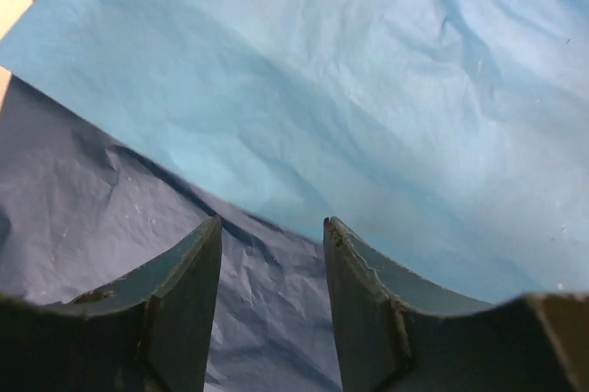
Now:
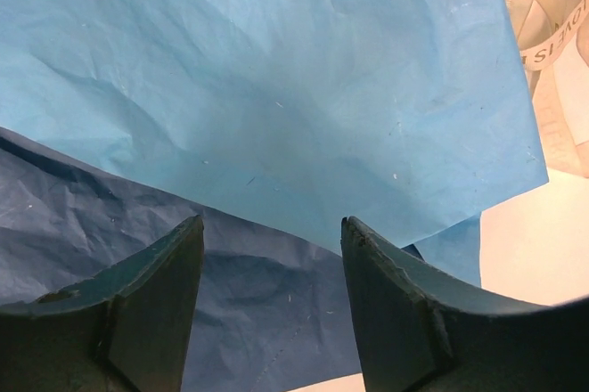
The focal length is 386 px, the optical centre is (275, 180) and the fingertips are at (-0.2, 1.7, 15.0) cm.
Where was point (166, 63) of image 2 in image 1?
[335, 156]
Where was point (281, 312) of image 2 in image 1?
out of view
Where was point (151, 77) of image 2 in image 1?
[321, 164]
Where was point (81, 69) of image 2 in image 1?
[271, 152]
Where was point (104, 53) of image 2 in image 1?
[289, 144]
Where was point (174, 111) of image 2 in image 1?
[337, 191]
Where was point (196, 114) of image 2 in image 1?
[356, 196]
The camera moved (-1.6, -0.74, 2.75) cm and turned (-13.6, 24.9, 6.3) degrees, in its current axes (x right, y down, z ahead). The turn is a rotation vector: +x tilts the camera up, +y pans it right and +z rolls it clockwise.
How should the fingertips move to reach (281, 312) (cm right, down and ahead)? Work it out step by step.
In image 1: out of view, so can't triangulate
Depth ≈ 23.0 cm
Right of the camera = (x - centre x) · depth / focal length = (281 - 275) · 23.0 / 386 = 0.4 cm
Down from the camera = (y - centre y) · depth / focal length = (312 - 180) · 23.0 / 386 = 7.9 cm
Offset = (right, down, depth) - fingertips = (0.4, 7.9, 23.0) - (-0.2, 1.7, 15.0) = (0.6, 6.2, 8.0) cm
Would closing now pinch that exact spot? no
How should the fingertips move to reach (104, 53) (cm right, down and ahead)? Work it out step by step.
In image 1: (289, 144)
Lens distortion: small
Corrected for the turn = (289, 144) rotated by (13.6, -24.9, -6.3) degrees = (97, 47)
Parallax in x = 97 - 104 = -7 px, too small to triangulate
Depth ≈ 15.2 cm
Right of the camera = (x - centre x) · depth / focal length = (104 - 275) · 15.2 / 386 = -6.7 cm
Down from the camera = (y - centre y) · depth / focal length = (53 - 180) · 15.2 / 386 = -5.0 cm
Offset = (right, down, depth) - fingertips = (-6.7, -5.0, 15.2) - (-0.2, 1.7, 15.0) = (-6.5, -6.7, 0.2) cm
Would closing now pinch that exact spot? no
